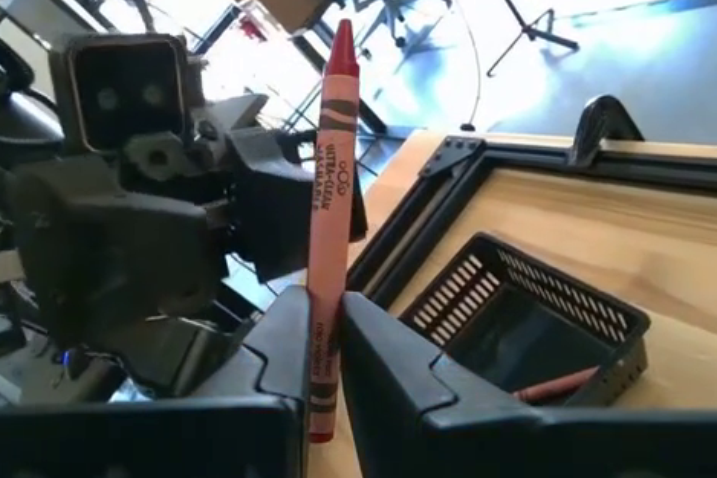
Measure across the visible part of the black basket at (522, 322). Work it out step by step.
Real size ≈ 15.1 cm
Edge pixels: (433, 281), (633, 380)
Apparent size = √((633 - 433)² + (380 - 281)²) = 223 px
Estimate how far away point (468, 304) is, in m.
0.419
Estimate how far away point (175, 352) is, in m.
0.446
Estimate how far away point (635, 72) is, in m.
1.713
